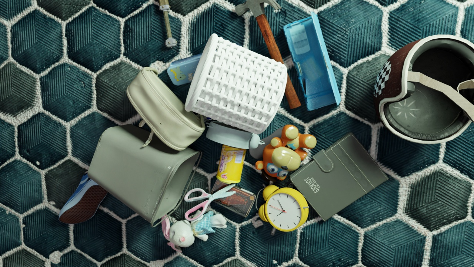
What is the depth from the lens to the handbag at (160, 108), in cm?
87.6
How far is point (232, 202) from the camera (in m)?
0.96
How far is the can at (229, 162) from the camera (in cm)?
92.9
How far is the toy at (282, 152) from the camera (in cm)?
89.2
